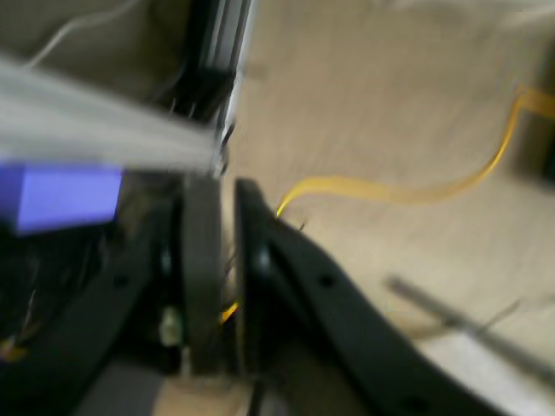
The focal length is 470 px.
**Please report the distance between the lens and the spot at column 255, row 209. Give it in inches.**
3.9

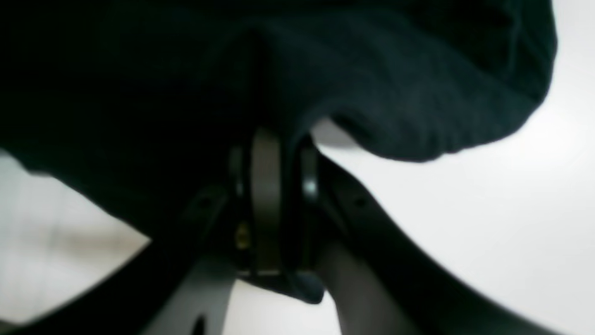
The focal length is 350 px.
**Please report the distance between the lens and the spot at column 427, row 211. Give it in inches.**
8.8

